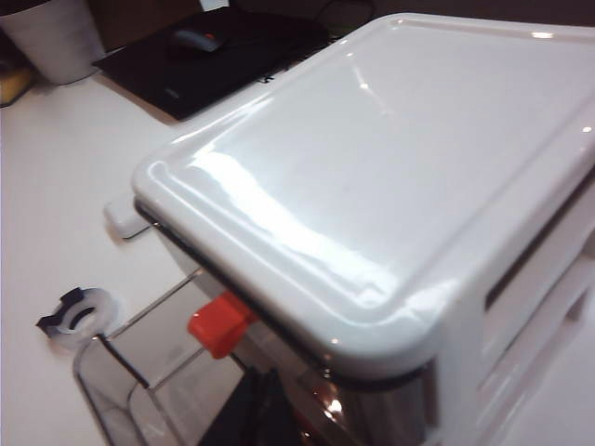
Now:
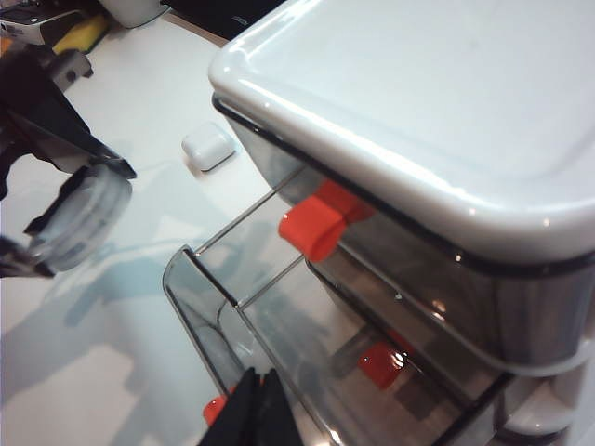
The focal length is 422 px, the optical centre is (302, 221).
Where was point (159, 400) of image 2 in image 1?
out of view
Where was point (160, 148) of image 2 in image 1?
[80, 212]
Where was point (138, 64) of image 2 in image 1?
[64, 123]
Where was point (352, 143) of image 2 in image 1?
[248, 266]
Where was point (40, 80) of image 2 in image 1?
out of view
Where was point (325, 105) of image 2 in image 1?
[230, 226]
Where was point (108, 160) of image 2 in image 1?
moved
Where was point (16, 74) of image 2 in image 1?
moved
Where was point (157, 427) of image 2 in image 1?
out of view
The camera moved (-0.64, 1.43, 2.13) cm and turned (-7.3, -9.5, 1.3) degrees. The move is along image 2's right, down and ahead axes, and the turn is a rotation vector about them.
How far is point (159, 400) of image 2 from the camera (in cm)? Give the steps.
Same point in image 1: out of view, so can't triangulate
Depth by eye ~ 25.6 cm
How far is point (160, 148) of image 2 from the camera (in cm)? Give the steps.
Same point in image 1: (80, 212)
Lens distortion: small
Corrected for the turn = (80, 212) rotated by (7.3, 9.5, -1.3) degrees = (161, 164)
Parallax in y = 164 - 148 = 16 px
Pixels from centre = 164 - 221 = -57 px
Depth = (focal length * move down - pixels from centre * move ahead) / parallax = (422 * 1.43 - (-57) * 2.13) / 16 = (603.46 - (-121.41)) / 16 = 724.87 / 16 = 45.3 cm
